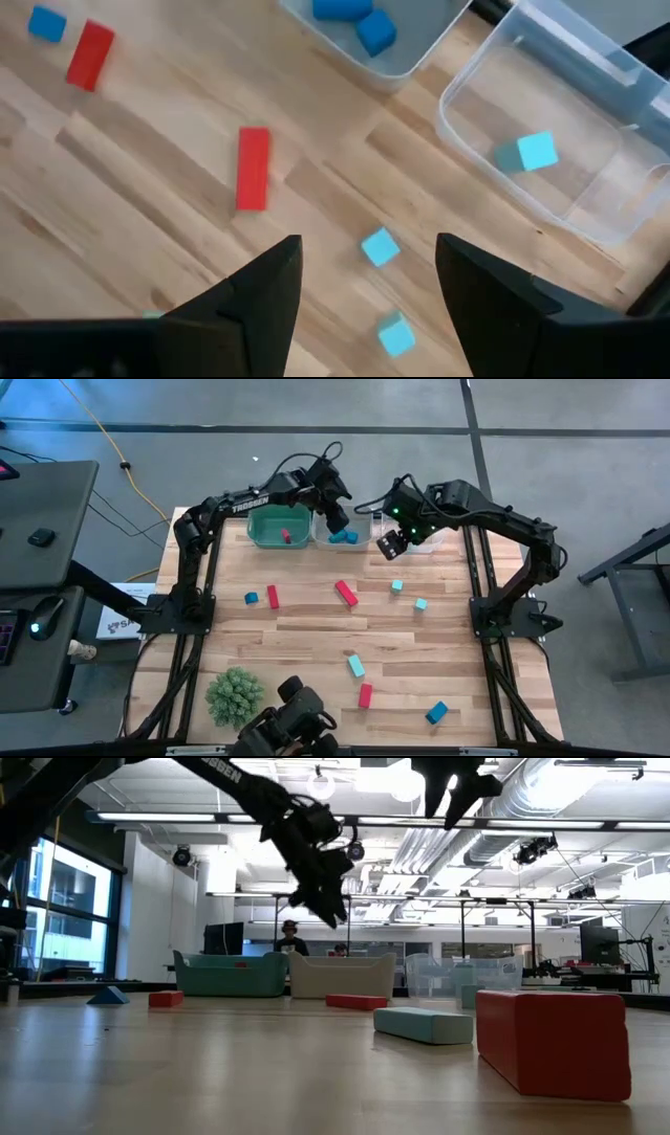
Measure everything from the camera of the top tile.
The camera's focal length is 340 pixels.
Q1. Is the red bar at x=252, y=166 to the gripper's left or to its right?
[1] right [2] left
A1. [2] left

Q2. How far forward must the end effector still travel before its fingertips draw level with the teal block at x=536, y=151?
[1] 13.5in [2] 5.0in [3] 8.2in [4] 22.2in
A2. [3] 8.2in

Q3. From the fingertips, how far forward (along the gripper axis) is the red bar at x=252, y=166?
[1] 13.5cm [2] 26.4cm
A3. [2] 26.4cm

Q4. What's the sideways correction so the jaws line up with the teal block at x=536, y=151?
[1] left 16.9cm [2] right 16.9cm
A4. [2] right 16.9cm

